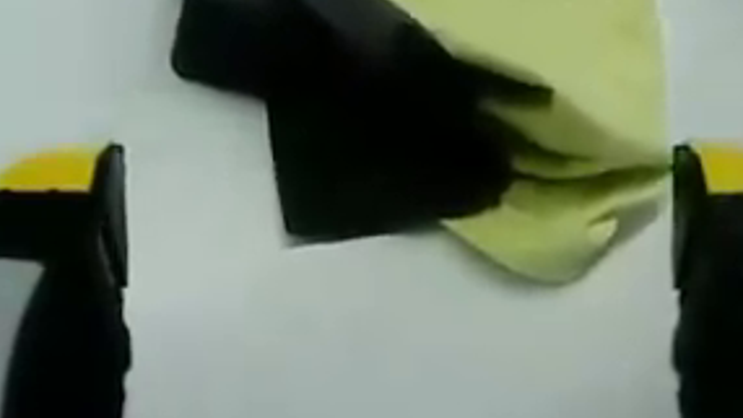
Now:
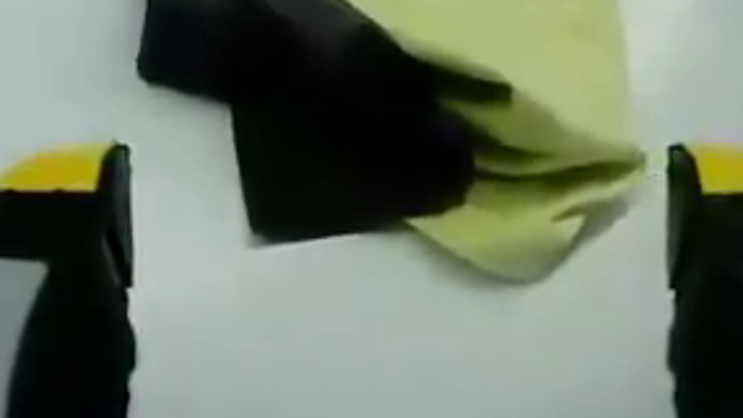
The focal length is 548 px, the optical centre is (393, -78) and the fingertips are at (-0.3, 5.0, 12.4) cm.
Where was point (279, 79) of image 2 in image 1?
[317, 76]
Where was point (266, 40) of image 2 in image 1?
[304, 36]
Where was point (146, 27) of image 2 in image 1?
[181, 21]
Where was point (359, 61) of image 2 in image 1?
[400, 59]
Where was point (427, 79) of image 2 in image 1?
[467, 79]
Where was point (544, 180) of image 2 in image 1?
[581, 183]
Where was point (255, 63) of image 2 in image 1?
[293, 60]
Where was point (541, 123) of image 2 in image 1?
[580, 125]
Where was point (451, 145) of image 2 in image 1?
[488, 147]
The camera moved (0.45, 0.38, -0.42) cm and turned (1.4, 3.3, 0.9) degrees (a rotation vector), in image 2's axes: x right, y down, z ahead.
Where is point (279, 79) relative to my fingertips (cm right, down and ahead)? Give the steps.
Match in image 1: (317, 76)
Lens distortion: too large to triangulate
Depth ≈ 21.2 cm
Right of the camera ≈ -4.6 cm
Down from the camera ≈ 6.4 cm
From the fingertips = (right, down, depth) - fingertips = (-4.6, 6.4, 21.2) - (-0.3, 5.0, 12.4) = (-4.3, 1.4, 8.8) cm
Between the fingers? no
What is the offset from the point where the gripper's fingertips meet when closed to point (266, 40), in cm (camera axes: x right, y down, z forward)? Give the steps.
Match in image 1: (304, 36)
Lens distortion: too large to triangulate
Depth ≈ 20.5 cm
Right of the camera ≈ -4.9 cm
Down from the camera ≈ 4.6 cm
From the fingertips = (right, down, depth) - fingertips = (-4.9, 4.6, 20.5) - (-0.3, 5.0, 12.4) = (-4.6, -0.4, 8.1) cm
Between the fingers? no
